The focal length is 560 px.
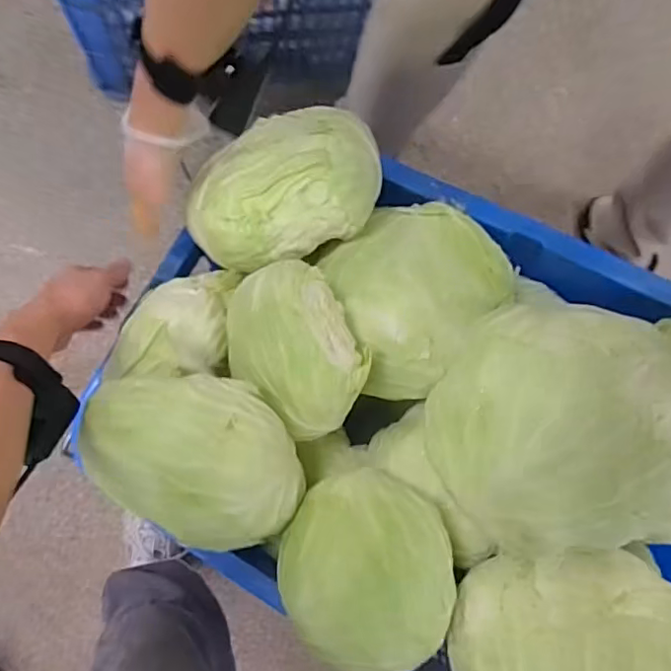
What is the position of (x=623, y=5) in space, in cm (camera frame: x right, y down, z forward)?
(49.9, -56.2, 107.9)

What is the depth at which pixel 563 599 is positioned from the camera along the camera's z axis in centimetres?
41.6

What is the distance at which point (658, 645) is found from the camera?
0.39 metres

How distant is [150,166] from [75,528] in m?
0.69

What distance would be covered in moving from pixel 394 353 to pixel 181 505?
0.23m

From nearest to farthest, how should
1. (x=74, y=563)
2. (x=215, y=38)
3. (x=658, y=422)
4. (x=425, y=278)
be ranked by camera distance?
(x=658, y=422) → (x=215, y=38) → (x=425, y=278) → (x=74, y=563)

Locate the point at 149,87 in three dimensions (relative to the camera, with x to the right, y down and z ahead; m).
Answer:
(-0.149, -0.192, 0.470)

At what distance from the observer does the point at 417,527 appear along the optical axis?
436 millimetres

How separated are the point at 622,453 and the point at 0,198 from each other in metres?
0.98

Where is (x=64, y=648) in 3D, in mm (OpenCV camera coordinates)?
(-470, 544, 885)

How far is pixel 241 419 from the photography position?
0.44m

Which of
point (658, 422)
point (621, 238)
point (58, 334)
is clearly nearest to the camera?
point (658, 422)

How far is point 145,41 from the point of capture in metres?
0.43

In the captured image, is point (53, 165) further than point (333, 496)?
Yes

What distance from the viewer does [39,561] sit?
0.90 meters

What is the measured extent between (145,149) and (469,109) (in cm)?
74.2

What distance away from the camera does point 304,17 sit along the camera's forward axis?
2.982 feet

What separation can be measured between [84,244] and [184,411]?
648 mm

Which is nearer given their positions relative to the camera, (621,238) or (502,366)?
(502,366)

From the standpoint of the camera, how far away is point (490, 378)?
432 mm

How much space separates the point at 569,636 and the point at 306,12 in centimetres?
88.2

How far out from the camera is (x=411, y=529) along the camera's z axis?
435mm

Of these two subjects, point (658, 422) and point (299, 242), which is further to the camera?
point (299, 242)
